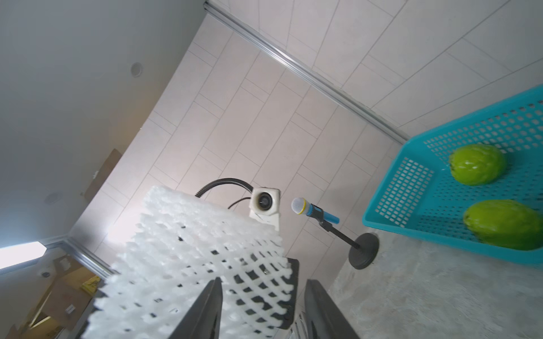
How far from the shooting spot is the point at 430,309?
0.352 m

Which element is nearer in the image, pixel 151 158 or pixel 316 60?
pixel 316 60

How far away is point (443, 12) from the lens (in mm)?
369

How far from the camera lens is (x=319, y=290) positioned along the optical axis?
0.081m

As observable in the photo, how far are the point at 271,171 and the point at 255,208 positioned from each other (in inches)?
20.41

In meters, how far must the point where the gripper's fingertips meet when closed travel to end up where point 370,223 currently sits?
0.465

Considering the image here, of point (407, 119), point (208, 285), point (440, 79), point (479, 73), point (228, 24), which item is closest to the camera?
point (208, 285)

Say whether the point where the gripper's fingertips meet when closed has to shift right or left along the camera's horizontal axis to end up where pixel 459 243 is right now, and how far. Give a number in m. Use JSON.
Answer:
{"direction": "right", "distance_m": 0.272}

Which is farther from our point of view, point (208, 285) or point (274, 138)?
point (274, 138)

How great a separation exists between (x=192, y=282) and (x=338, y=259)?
0.736m

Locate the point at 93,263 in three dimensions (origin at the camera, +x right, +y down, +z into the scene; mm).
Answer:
(-686, 315, 765)

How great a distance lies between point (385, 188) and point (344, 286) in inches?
12.40

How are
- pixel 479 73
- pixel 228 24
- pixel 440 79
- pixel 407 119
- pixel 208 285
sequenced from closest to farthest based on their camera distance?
pixel 208 285, pixel 479 73, pixel 440 79, pixel 407 119, pixel 228 24

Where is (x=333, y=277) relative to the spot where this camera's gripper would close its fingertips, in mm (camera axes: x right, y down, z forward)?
(274, 304, 641)

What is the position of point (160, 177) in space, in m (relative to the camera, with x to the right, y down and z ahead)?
(-0.429, -0.008, 0.793)

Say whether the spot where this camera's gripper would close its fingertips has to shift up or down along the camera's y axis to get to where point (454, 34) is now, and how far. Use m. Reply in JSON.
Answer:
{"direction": "up", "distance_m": 0.327}

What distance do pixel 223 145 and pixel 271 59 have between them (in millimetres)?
382

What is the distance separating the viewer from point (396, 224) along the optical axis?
503 mm

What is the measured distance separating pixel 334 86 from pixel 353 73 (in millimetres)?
112

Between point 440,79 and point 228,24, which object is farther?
point 228,24

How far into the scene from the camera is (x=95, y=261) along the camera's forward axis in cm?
77.2

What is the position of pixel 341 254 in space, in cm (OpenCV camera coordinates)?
(30.2, 27.1, 73.6)

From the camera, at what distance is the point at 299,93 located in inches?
30.25

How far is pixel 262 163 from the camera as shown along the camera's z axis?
2.529 ft

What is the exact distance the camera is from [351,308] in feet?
1.736

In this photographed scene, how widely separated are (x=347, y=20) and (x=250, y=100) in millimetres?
405

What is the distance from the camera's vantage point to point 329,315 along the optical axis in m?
0.068
